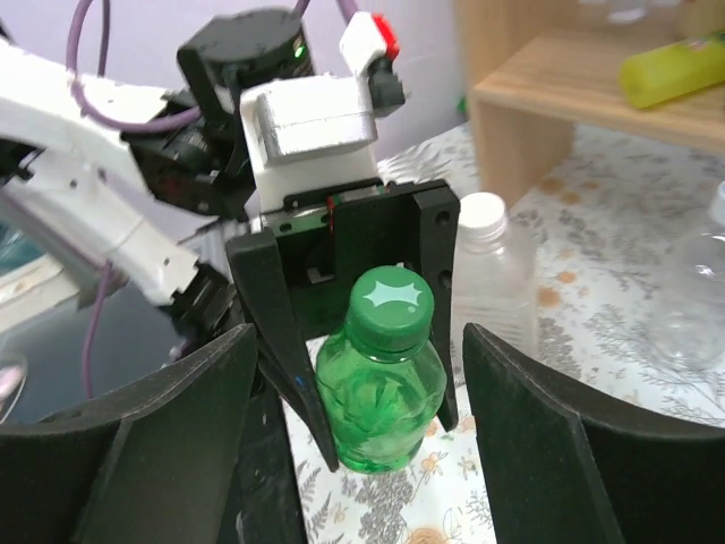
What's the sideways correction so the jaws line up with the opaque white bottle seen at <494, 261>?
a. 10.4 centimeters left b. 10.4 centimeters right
b
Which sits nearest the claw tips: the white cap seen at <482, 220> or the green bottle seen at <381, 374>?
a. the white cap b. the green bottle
b
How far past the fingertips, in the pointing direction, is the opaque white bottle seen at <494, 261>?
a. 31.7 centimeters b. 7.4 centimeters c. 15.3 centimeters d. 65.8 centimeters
c
